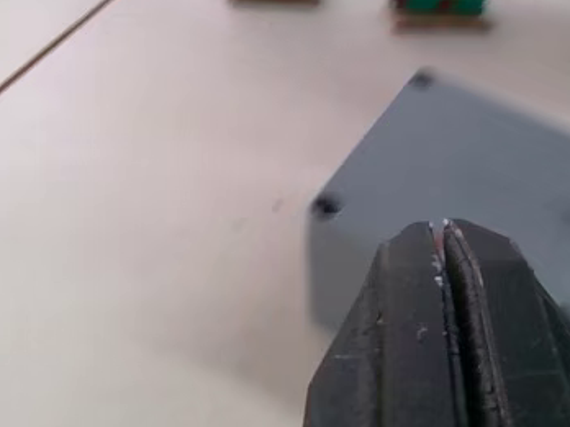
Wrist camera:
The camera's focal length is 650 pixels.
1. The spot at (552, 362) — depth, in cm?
6.2 centimetres
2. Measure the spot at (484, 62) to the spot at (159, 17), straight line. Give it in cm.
15.4 centimetres
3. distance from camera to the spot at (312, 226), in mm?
172 millimetres
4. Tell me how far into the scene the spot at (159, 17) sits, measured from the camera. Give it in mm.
312 millimetres
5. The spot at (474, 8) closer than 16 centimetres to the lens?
Nope
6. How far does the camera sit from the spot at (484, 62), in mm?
294 millimetres
